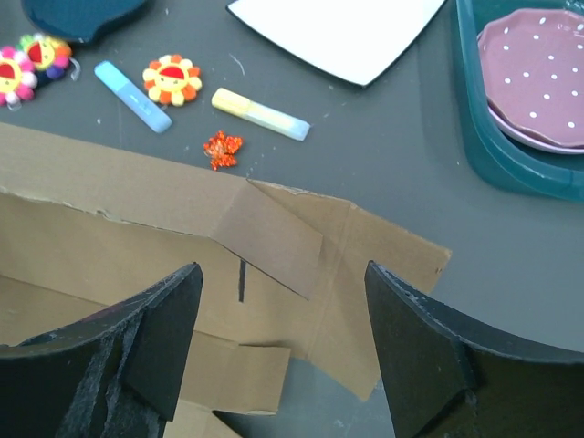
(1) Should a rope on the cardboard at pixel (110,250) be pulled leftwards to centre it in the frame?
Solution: no
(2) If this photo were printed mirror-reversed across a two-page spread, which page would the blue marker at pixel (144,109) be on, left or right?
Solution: right
